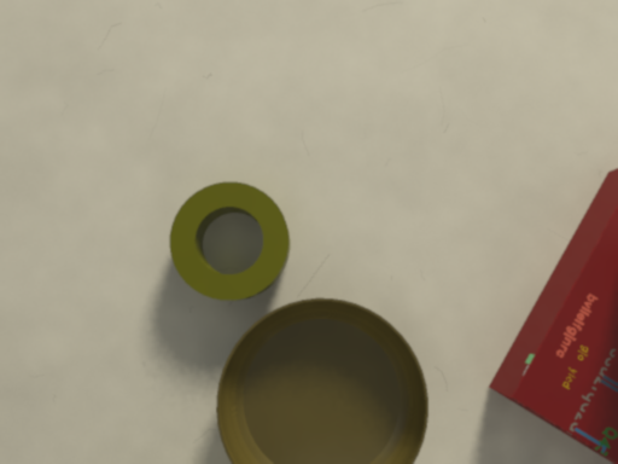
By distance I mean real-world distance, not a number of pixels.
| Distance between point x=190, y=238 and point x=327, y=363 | 88 millimeters |
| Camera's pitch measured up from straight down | 7 degrees |
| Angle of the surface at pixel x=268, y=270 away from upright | 90 degrees |
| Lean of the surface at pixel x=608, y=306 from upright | 90 degrees |
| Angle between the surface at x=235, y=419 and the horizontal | 48 degrees |
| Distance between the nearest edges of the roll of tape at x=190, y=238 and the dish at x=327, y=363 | 11 millimeters |
